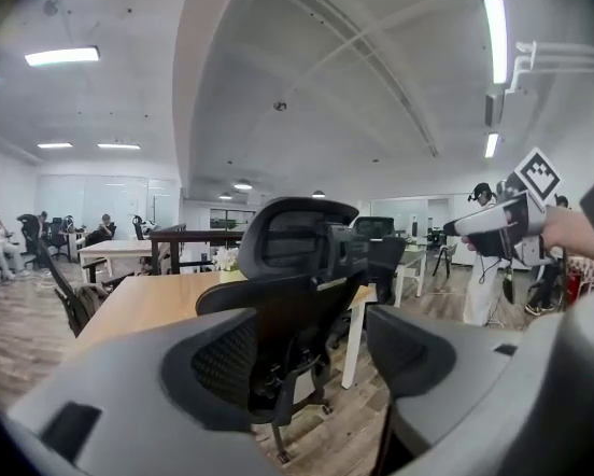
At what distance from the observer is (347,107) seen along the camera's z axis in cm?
244.3

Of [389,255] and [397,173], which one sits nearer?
[389,255]

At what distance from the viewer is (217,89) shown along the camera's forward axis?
6.498ft

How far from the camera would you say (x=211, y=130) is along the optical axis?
3.070 meters

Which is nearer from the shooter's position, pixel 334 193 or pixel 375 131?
pixel 375 131

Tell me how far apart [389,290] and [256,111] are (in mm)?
3595

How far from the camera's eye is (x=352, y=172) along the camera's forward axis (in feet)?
17.099

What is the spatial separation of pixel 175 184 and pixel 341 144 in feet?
15.670

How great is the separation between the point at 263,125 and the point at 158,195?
131.52 inches

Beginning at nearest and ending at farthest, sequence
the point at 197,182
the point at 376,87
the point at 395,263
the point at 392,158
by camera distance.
1. the point at 395,263
2. the point at 376,87
3. the point at 392,158
4. the point at 197,182

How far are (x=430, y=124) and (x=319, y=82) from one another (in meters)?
2.501

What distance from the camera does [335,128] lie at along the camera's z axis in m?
3.152

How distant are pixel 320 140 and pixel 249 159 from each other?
2.287 m

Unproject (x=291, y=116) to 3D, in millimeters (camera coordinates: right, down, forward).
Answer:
(-147, -2459, 2818)

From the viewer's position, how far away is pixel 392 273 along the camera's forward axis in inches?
43.96

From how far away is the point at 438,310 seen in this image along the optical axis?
164.7cm

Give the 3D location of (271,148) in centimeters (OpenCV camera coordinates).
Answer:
(-70.9, -244.0, 403.7)

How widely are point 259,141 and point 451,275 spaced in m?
5.727

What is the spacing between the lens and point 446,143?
2792mm

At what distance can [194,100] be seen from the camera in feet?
3.445

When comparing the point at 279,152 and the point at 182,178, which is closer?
the point at 182,178

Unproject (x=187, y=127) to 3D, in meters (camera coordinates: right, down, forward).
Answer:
(-1.266, -1.240, 1.439)

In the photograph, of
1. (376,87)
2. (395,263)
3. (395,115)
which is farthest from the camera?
(395,115)
